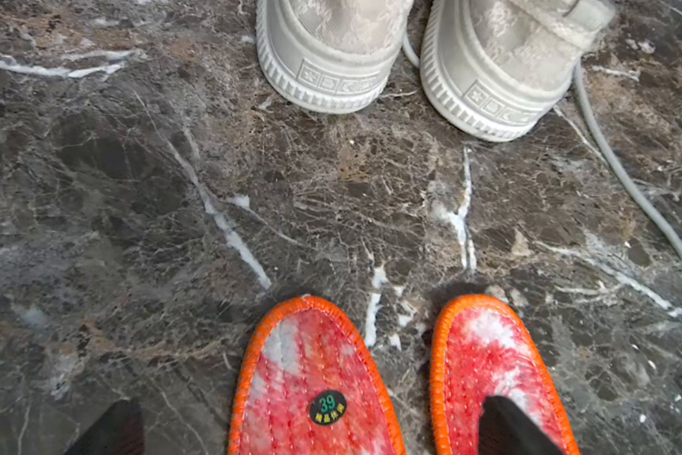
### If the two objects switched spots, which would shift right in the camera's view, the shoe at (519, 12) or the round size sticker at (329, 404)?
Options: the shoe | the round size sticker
the round size sticker

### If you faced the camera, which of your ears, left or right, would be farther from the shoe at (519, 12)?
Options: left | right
right

